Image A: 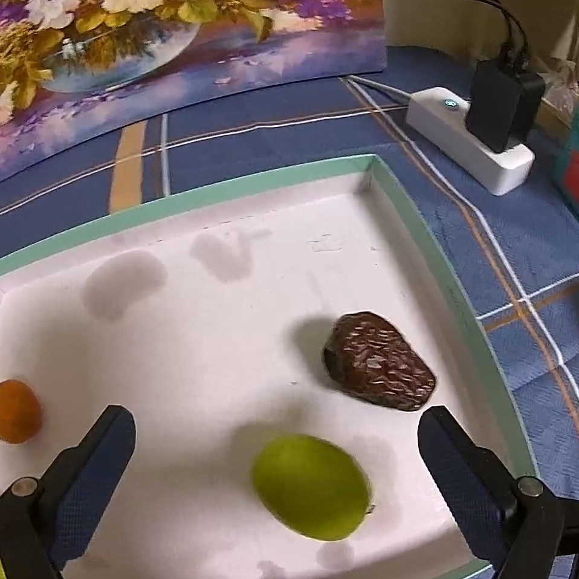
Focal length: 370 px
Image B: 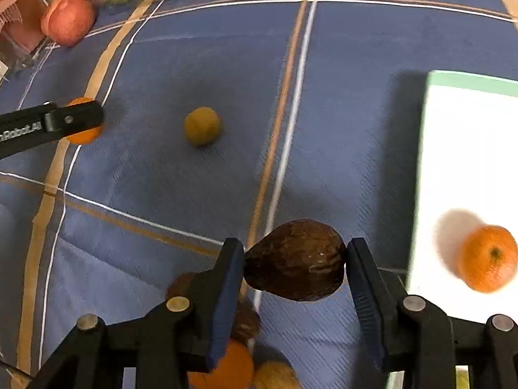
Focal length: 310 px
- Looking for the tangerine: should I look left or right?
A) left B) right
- B
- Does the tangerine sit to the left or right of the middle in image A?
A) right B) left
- B
